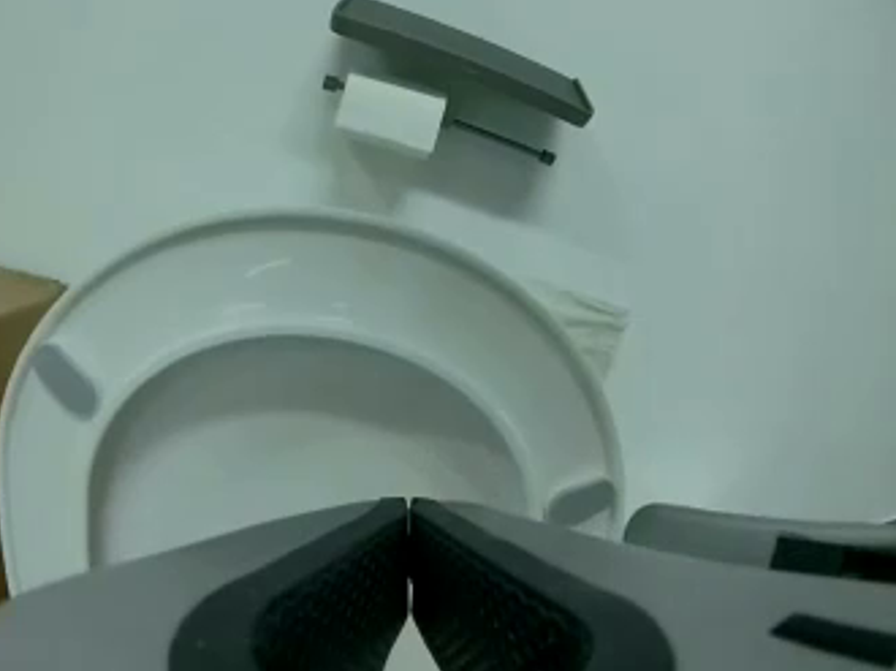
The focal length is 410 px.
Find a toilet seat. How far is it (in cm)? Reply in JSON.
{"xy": [71, 411], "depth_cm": 18.5}
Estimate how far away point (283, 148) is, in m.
0.45
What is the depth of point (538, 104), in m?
0.39
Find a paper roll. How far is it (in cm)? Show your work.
Location: (392, 118)
Endpoints: (341, 100), (437, 128)
Span in the image = √((437 - 341)² + (128 - 100)²) = 100 px
Physical span ≈ 10.0 cm
Distance from the camera = focal length × physical span / span in the image = 410 × 10.0 / 100 = 41.0 cm
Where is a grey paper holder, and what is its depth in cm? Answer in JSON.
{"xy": [460, 63], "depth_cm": 36.6}
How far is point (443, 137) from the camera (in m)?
0.47
